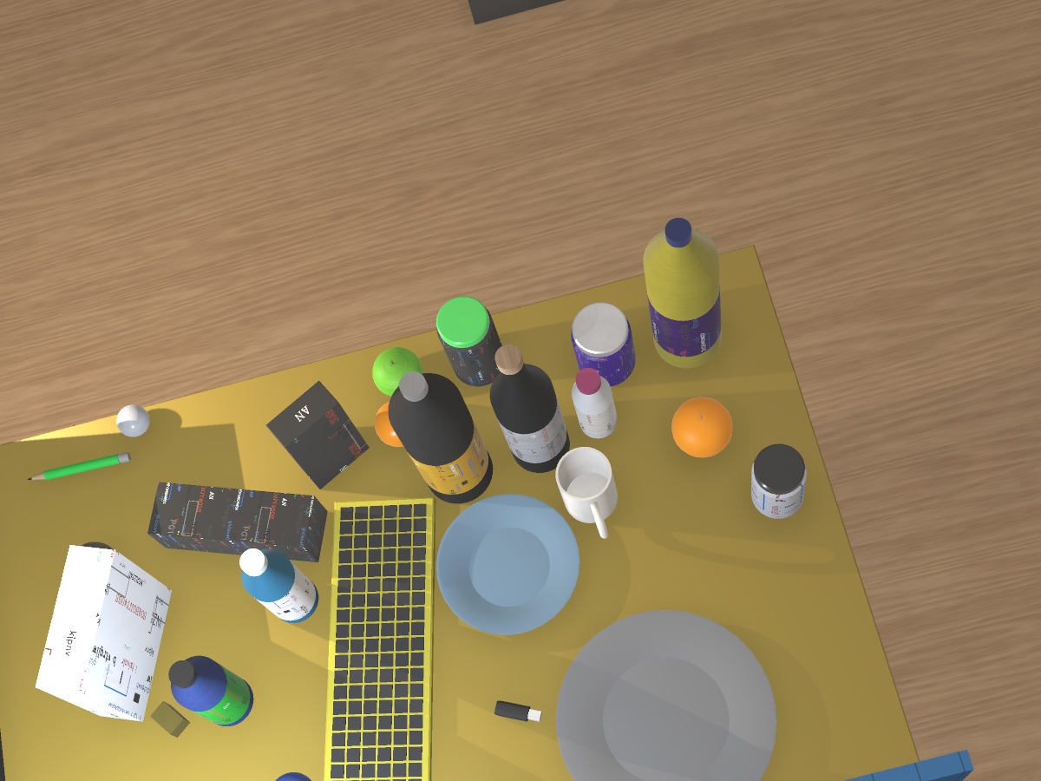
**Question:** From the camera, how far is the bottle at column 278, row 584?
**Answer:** 187 centimetres.

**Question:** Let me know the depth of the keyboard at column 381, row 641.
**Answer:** 196 centimetres.

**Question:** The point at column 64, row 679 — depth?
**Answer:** 180 centimetres.

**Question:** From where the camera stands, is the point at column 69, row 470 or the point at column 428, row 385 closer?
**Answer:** The point at column 428, row 385.

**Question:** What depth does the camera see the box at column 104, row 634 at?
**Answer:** 184 centimetres.

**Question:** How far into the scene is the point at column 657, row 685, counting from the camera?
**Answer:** 191 centimetres.

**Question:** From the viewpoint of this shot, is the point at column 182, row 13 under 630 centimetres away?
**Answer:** Yes.

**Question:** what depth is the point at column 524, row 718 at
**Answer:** 191 centimetres.

